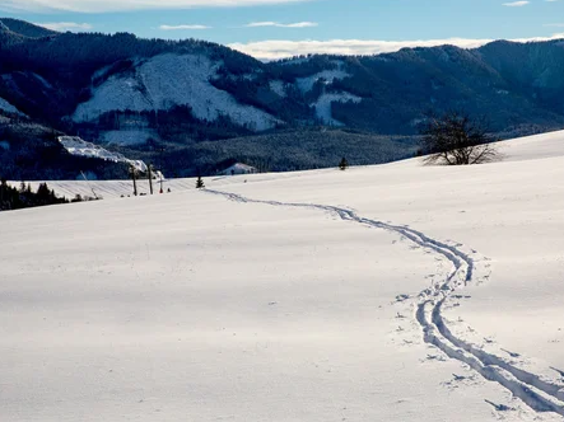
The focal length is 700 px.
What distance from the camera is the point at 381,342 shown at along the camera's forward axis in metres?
10.2

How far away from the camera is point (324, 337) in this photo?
422 inches

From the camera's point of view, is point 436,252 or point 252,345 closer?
point 252,345

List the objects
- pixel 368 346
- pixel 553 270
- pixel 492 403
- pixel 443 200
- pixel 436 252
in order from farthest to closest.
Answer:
pixel 443 200, pixel 436 252, pixel 553 270, pixel 368 346, pixel 492 403

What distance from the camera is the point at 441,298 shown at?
12.2 meters

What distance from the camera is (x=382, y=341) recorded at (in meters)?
10.3

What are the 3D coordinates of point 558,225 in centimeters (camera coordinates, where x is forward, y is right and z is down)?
(1721, 687, 36)

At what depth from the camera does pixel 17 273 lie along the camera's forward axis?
17.7m

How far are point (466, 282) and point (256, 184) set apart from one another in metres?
31.6

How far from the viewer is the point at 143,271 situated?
1670 cm

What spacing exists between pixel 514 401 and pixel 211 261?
10422mm

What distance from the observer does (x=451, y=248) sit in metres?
16.3

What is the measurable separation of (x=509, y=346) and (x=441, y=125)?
149 ft

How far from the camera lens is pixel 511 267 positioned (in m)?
13.7

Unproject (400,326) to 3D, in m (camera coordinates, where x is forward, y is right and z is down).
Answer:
(10.90, 1.85, 1.80)

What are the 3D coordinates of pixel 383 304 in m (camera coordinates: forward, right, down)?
(12.24, 1.79, 1.64)

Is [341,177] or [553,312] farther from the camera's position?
[341,177]

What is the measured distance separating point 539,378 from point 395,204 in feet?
55.3

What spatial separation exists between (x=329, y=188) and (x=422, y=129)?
81.1ft

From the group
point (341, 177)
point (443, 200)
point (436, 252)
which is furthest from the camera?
point (341, 177)

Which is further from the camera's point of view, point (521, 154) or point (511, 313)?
point (521, 154)

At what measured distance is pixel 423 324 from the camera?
10.8 meters

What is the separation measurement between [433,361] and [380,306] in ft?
9.80
